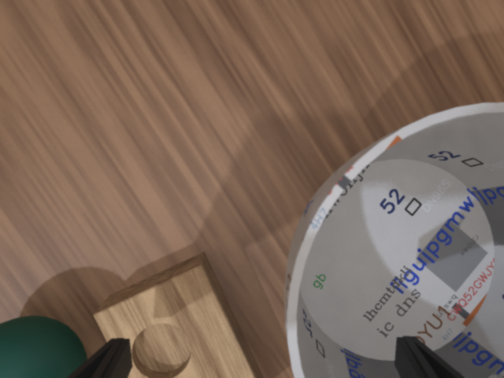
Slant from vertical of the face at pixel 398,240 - 90 degrees
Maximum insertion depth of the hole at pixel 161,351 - 0.006m
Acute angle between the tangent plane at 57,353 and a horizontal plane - 65 degrees
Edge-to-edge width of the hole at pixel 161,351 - 0.022m
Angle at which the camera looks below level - 84 degrees
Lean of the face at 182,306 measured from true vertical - 90 degrees
